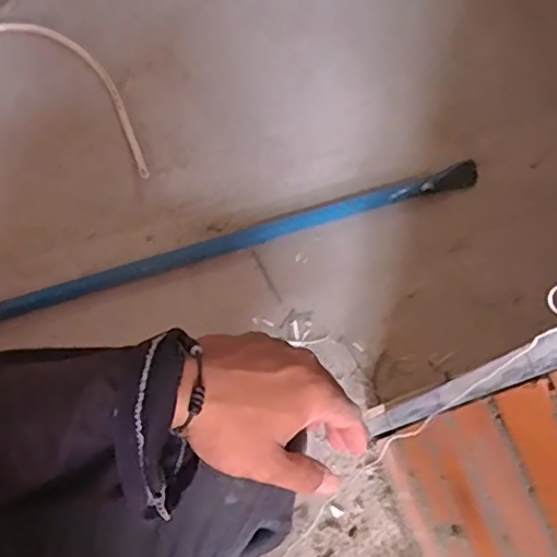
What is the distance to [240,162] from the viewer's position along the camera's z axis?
83.6cm

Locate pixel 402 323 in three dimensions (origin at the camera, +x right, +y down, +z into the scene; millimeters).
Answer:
(149, 56, 775)

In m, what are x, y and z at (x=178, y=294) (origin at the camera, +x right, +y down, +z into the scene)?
(-0.124, 0.020, 0.748)

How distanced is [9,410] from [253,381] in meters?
0.136

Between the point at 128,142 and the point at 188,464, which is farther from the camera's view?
the point at 128,142

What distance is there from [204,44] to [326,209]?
1.019 feet

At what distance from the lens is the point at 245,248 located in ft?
2.554

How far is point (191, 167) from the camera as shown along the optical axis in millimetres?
829

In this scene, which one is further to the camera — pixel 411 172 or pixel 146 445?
pixel 411 172

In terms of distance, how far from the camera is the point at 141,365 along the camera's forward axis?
0.333 meters

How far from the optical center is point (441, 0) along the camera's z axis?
997 mm

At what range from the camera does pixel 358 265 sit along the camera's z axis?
0.789 metres

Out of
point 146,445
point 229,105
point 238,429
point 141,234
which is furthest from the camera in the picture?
point 229,105

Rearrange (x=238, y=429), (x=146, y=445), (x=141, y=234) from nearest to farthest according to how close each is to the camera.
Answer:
(x=146, y=445) → (x=238, y=429) → (x=141, y=234)

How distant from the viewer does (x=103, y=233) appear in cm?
76.4

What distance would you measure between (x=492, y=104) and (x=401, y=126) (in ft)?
0.454

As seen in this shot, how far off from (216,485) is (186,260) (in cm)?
42.5

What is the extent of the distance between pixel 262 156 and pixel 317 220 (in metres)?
0.122

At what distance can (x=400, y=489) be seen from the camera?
667mm

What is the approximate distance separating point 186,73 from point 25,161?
263 millimetres

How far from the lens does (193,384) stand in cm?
33.6

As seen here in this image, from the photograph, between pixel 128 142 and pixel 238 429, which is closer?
pixel 238 429

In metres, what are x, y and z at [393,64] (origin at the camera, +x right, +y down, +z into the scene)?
(0.163, -0.309, 0.936)
